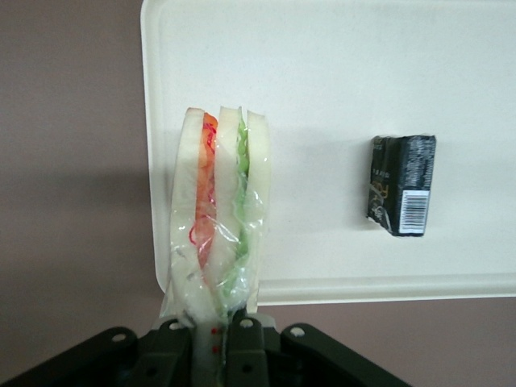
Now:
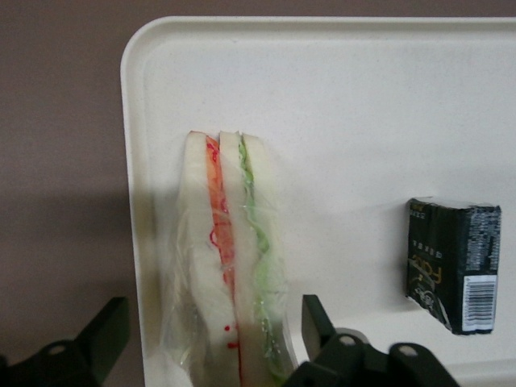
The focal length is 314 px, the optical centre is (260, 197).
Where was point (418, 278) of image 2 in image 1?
[374, 198]
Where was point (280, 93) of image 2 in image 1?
[270, 42]
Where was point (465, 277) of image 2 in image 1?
[404, 191]
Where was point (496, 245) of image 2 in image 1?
[430, 167]
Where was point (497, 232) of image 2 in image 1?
[431, 156]
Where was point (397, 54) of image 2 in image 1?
[371, 11]
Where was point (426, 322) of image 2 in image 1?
[382, 239]
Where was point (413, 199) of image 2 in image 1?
[377, 136]
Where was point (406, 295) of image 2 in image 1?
[367, 216]
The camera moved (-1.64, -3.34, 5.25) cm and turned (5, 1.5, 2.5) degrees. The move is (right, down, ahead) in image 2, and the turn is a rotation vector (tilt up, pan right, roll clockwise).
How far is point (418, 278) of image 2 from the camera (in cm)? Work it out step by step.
Match in image 1: (374, 198)
Lens distortion: small
Corrected for the turn = (374, 198) rotated by (-5, -1.5, -2.5) degrees = (366, 221)
Disparity in y = 221 − 278 = -57 px
Pixels from centre = 221 − 197 = 24 px
Depth = (focal length × move down − pixels from centre × move ahead) ÷ disparity = (314 × (-3.34) − 24 × 5.25) ÷ (-57) = (-1048.76 − 126) ÷ (-57) = -1174.76 ÷ (-57) = 20.6 cm
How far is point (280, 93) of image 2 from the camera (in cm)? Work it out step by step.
Match in image 1: (270, 42)
Lens distortion: small
Corrected for the turn = (270, 42) rotated by (-5, -1.5, -2.5) degrees = (256, 75)
Disparity in x = 256 − 280 = -24 px
Pixels from centre = 256 − 260 = -4 px
Depth = (focal length × move right − pixels from centre × move ahead) ÷ disparity = (314 × (-1.64) − (-4) × 5.25) ÷ (-24) = (-514.96 − (-21)) ÷ (-24) = -493.96 ÷ (-24) = 20.6 cm
